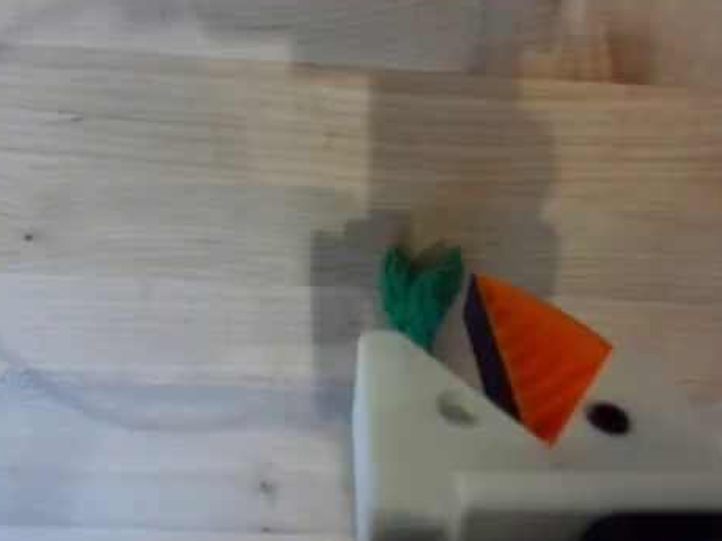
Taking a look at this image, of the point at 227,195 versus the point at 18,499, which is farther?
the point at 18,499

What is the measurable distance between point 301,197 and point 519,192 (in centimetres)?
9.2

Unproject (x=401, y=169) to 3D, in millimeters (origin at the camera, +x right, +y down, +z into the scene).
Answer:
(17, -42, 239)

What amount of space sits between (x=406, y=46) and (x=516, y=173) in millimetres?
69

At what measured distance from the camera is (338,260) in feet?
0.820

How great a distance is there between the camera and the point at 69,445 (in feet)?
0.888

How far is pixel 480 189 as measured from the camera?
0.244 meters

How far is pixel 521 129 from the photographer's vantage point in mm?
237

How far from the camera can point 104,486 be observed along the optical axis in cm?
27.9

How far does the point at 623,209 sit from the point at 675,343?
0.240ft

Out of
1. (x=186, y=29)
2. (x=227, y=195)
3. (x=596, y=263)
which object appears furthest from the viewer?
(x=596, y=263)

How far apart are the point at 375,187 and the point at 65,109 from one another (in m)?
0.128

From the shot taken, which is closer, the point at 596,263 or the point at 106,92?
the point at 106,92

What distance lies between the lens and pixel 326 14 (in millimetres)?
217

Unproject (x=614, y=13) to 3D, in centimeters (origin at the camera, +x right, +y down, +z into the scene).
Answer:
(9.6, -9.8, 22.5)

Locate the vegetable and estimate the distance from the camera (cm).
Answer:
(417, 293), 23.3 cm

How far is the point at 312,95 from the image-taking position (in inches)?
8.91

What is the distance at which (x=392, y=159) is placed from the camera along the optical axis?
9.34 inches
